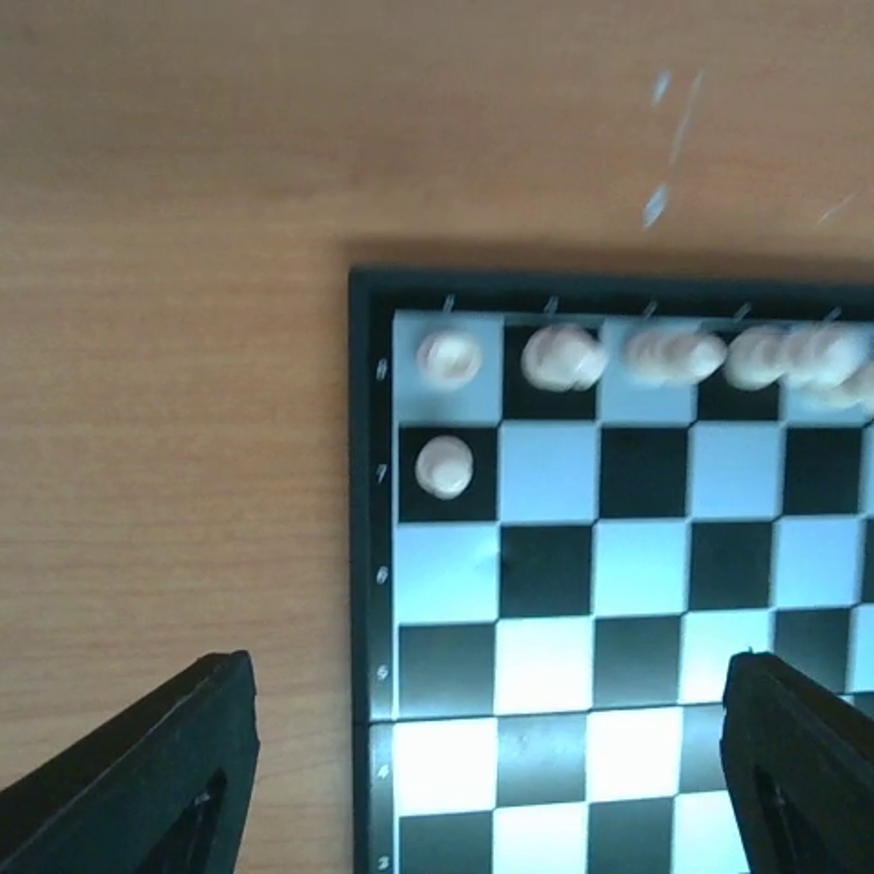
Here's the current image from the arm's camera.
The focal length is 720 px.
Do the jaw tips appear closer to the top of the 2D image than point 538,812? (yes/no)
yes
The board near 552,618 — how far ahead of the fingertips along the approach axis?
11.3 centimetres
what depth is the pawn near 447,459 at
21.3 centimetres
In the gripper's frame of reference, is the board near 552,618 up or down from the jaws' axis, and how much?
down by 7.7 centimetres
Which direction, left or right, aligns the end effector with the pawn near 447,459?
left
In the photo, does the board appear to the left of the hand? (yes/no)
no
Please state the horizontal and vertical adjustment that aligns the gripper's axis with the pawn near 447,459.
left by 1.3 centimetres, down by 2.3 centimetres
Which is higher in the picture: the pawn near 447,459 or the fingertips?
the pawn near 447,459
